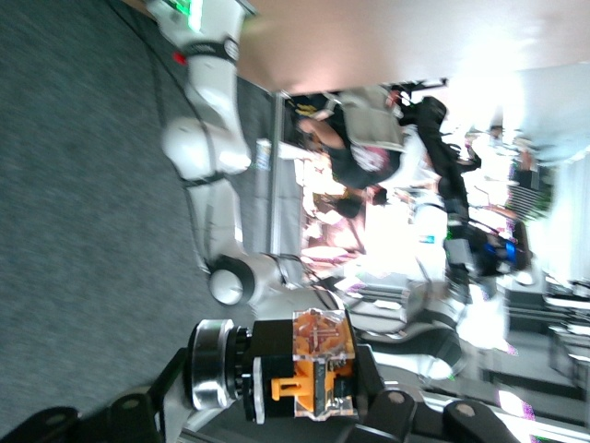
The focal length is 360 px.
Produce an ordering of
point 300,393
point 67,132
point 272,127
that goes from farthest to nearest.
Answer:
point 272,127, point 67,132, point 300,393

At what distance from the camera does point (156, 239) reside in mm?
1037

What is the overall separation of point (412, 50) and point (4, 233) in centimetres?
114.3

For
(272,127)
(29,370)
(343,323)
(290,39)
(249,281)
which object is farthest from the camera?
(272,127)

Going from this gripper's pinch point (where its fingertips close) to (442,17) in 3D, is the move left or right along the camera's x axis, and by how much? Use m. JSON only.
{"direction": "right", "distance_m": 0.374}

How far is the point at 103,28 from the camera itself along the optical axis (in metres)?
0.859

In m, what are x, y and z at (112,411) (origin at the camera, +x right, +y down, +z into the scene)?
(-0.056, 0.056, 0.107)

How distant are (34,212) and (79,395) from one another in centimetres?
43.8

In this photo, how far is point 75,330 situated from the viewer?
82.2 centimetres

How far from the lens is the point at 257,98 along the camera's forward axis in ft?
5.129

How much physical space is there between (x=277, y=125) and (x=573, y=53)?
41.73 inches

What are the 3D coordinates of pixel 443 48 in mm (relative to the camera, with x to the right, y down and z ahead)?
(437, -531, 1063)

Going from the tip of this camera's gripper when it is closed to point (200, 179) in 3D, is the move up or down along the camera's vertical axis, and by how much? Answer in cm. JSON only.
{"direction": "up", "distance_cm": 15.7}

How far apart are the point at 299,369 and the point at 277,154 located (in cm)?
151.8

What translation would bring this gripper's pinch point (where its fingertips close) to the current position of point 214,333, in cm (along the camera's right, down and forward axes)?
(-2.3, -1.9, -2.2)

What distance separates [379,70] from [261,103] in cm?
56.1

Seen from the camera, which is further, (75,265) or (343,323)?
(75,265)

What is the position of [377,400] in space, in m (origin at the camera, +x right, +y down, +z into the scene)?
(0.025, 0.054, 0.111)

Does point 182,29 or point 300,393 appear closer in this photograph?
point 300,393

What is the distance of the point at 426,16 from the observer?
34.89 inches

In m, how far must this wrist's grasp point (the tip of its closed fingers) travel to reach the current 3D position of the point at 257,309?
0.445

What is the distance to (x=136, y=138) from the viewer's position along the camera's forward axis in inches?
38.12

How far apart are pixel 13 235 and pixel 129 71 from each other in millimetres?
502

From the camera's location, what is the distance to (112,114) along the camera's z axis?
0.898 meters

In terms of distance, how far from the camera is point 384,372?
49.6cm

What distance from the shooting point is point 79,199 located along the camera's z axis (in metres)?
0.826

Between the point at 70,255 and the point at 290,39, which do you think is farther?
the point at 290,39
